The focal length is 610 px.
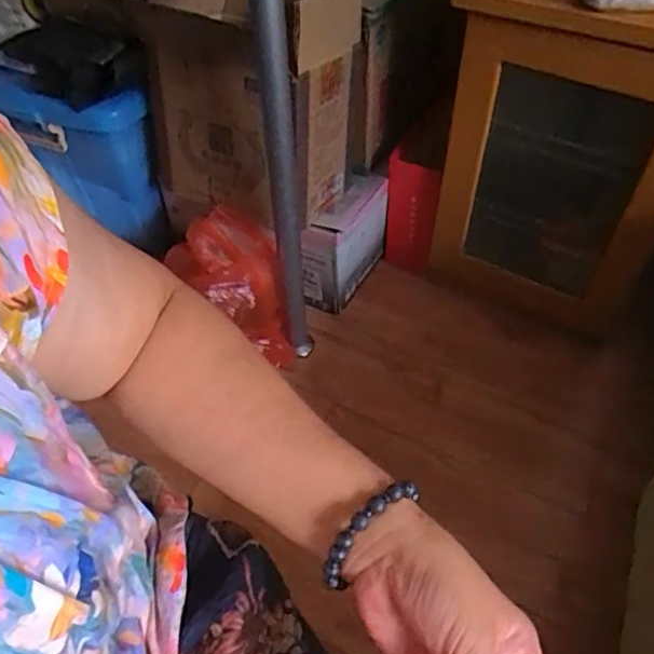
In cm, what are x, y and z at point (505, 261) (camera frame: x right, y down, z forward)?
(31.5, -11.5, 106.6)

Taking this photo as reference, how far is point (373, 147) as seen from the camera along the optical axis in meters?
1.17

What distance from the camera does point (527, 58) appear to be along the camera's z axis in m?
0.76

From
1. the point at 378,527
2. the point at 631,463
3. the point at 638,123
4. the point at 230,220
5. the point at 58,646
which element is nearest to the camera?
the point at 58,646

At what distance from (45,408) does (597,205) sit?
2.842ft

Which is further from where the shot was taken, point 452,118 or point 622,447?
point 452,118

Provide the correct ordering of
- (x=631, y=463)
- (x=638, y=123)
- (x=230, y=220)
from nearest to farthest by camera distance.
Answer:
(x=638, y=123), (x=631, y=463), (x=230, y=220)

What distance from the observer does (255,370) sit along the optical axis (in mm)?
373

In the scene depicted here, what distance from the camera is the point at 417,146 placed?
53.79 inches

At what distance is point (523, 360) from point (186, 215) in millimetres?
663

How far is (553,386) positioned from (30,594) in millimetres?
920

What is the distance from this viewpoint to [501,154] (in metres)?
0.95

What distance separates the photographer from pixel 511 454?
975 mm

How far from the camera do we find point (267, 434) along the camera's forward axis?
0.35 metres

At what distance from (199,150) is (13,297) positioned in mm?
855

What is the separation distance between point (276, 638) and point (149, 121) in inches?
36.31

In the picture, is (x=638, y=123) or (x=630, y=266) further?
(x=630, y=266)

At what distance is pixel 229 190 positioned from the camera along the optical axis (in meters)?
1.03

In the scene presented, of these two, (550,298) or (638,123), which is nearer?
(638,123)

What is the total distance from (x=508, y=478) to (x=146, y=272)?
752 mm

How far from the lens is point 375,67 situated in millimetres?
1032

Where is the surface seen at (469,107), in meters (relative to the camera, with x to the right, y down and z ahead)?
(0.238, -0.366, 1.004)

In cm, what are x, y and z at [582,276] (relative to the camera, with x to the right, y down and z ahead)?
(42.2, -8.3, 99.5)
